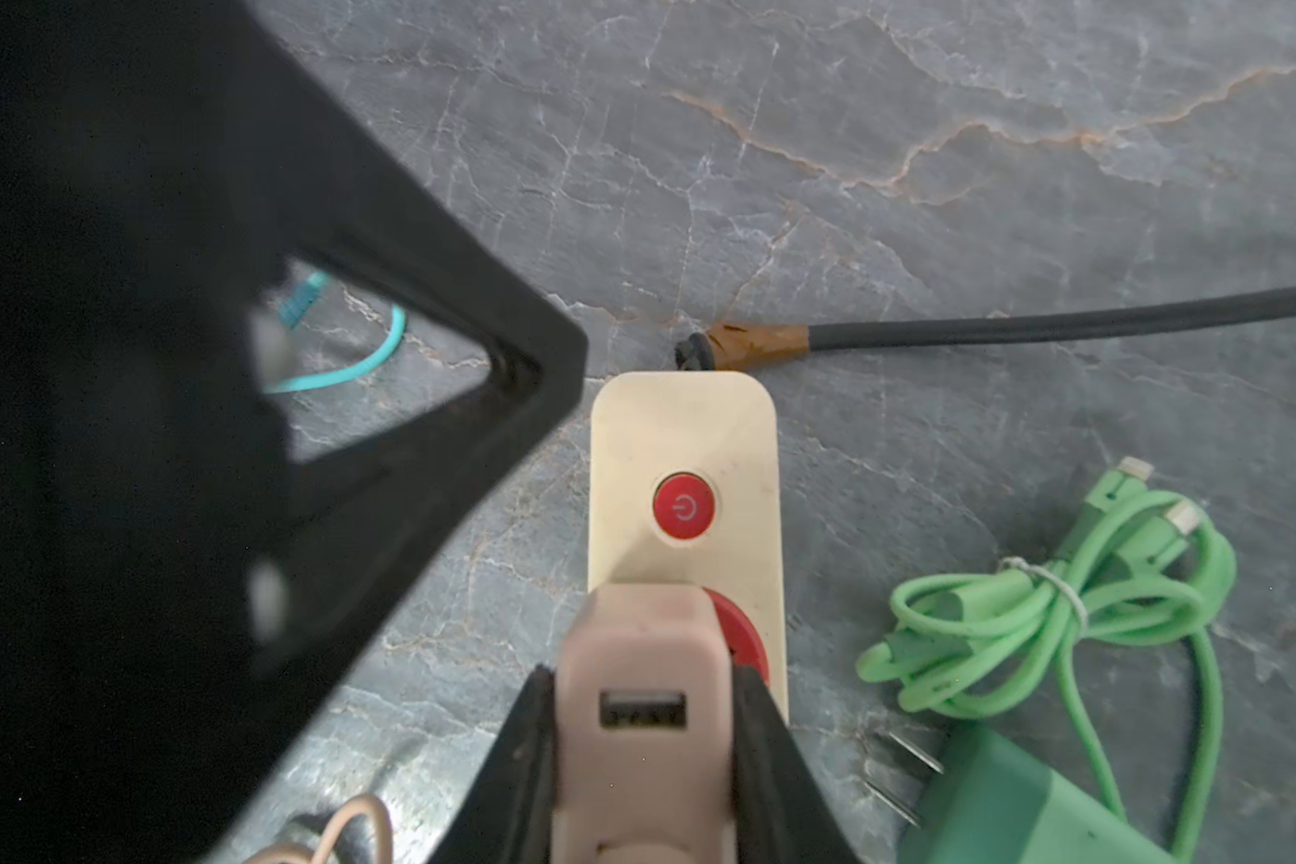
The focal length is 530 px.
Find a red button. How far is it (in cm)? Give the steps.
Pixel: (686, 501)
Opposite edges: (653, 506), (715, 506)
Size in the image = 715 − 653 = 62 px
True size ≈ 1.5 cm
Distance from the camera = focal length × true size / size in the image = 530 × 1.5 / 62 = 12.8 cm
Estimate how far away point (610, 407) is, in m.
0.132
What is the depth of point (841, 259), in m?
0.168
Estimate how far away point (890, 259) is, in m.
0.167
